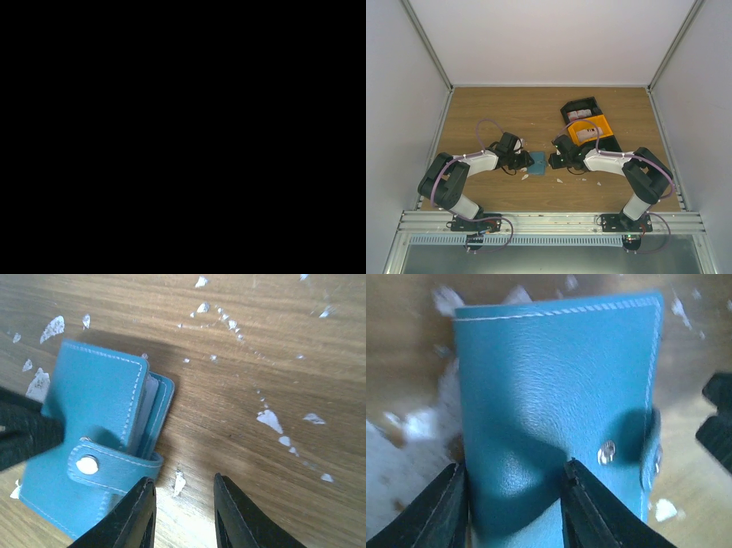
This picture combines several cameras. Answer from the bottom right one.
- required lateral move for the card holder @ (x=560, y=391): right
